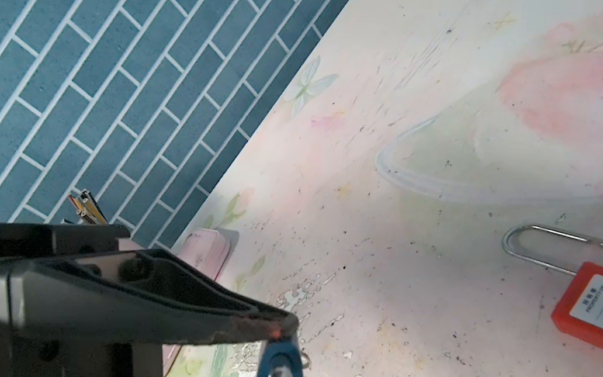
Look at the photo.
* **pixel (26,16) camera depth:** 22.1 inches.
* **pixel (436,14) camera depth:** 21.2 inches.
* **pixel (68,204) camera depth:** 24.9 inches.
